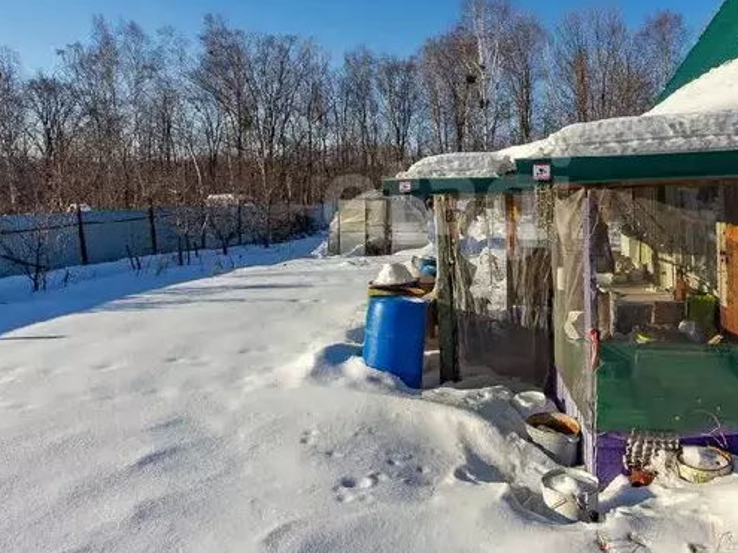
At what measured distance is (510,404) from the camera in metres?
6.07

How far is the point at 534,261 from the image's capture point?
7026mm

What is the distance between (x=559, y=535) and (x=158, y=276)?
13431 mm

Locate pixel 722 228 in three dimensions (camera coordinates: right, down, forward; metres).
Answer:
(4.12, -0.55, 6.77)

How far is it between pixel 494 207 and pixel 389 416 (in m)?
5.86

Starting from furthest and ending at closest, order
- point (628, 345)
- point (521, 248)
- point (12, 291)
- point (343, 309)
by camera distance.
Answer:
point (12, 291)
point (343, 309)
point (521, 248)
point (628, 345)

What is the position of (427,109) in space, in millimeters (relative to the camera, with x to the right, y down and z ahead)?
(3544, -9894, 35659)

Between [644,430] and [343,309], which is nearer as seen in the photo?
[644,430]

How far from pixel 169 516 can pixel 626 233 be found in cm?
993

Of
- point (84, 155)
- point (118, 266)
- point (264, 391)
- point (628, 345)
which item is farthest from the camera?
point (84, 155)

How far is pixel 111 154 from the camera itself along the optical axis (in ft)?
112

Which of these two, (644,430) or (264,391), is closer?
(644,430)

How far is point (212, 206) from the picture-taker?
2235 cm

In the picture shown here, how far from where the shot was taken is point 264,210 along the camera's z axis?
77.9 ft

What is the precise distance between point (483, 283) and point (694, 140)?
12.0 ft

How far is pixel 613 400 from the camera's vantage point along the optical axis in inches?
180

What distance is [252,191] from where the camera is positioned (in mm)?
32164

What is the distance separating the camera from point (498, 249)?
9.26 m

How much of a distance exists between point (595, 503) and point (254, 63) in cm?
3691

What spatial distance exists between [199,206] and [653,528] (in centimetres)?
2038

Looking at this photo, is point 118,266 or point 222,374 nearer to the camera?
point 222,374

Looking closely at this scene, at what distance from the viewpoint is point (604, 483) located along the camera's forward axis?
4.71m

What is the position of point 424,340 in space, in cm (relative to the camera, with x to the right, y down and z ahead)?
(62, 64, 660)
